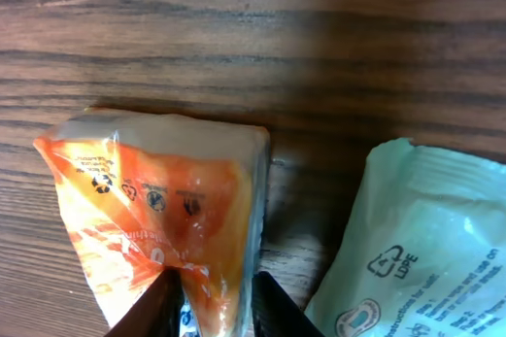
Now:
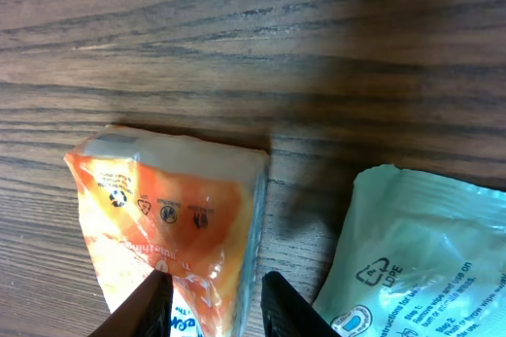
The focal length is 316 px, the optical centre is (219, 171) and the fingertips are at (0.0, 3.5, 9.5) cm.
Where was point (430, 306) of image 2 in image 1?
[447, 298]
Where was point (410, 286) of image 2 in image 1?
[425, 276]
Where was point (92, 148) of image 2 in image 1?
[67, 130]
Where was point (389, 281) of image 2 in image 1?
[402, 271]
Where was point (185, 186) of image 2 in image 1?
[171, 169]
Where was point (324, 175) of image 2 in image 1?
[332, 154]
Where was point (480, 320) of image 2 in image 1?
[503, 313]
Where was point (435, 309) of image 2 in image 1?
[452, 302]
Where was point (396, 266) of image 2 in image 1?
[411, 255]
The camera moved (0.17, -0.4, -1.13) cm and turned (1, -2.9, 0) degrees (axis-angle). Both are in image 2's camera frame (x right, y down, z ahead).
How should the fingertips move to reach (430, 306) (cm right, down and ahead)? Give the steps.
In image 1: (447, 298)
Lens distortion: small
Corrected for the turn = (447, 298) rotated by (-1, 2.9, 0) degrees = (474, 310)
Disparity in x = 474 - 430 = 44 px
Pixels from centre = 474 - 219 = 255 px
Depth = (focal length * move right - pixels from centre * move ahead) / disparity = (316 * 0.17 - 255 * (-1.13)) / 44 = (53.72 - (-288.15)) / 44 = 341.87 / 44 = 7.8 cm
Right of the camera = (x - centre x) * depth / focal length = (430 - 219) * 7.8 / 316 = 5.2 cm
Down from the camera = (y - centre y) * depth / focal length = (306 - 171) * 7.8 / 316 = 3.3 cm
From the fingertips = (right, down, depth) - fingertips = (5.2, 3.3, 7.8) - (0.0, 3.5, 9.5) = (5.2, -0.2, -1.7) cm
Is that point where the fingertips would close? no
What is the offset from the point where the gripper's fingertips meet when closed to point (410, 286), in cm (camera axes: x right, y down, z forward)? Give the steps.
In image 1: (425, 276)
Lens distortion: small
Corrected for the turn = (425, 276) rotated by (-1, 2.9, 0) degrees = (450, 286)
Disparity in x = 450 - 410 = 40 px
Pixels from centre = 450 - 219 = 231 px
Depth = (focal length * move right - pixels from centre * move ahead) / disparity = (316 * 0.17 - 231 * (-1.13)) / 40 = (53.72 - (-261.03)) / 40 = 314.75 / 40 = 7.9 cm
Right of the camera = (x - centre x) * depth / focal length = (410 - 219) * 7.9 / 316 = 4.8 cm
Down from the camera = (y - centre y) * depth / focal length = (286 - 171) * 7.9 / 316 = 2.9 cm
From the fingertips = (right, down, depth) - fingertips = (4.8, 2.9, 7.9) - (0.0, 3.5, 9.5) = (4.8, -0.6, -1.6) cm
Is that point where the fingertips would close? maybe
